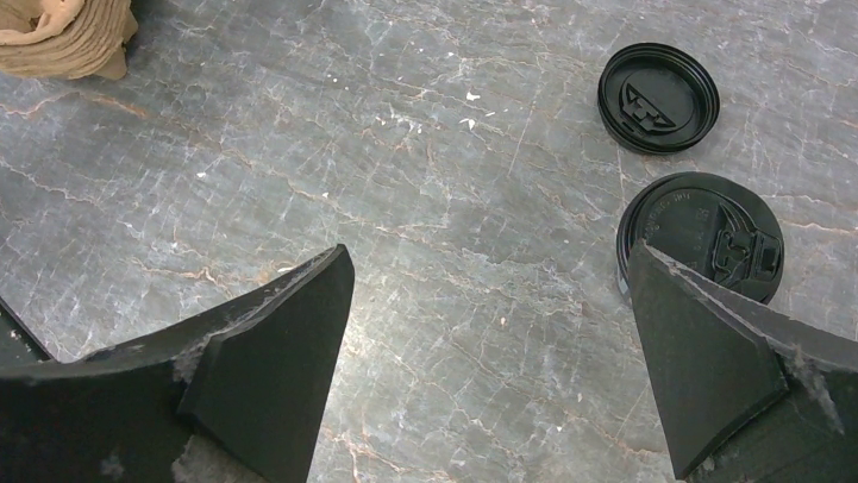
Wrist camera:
the black lid at (656, 85) grasp width: 9 centimeters
sensor-to-black lid at (656, 85) distance: 41 centimeters
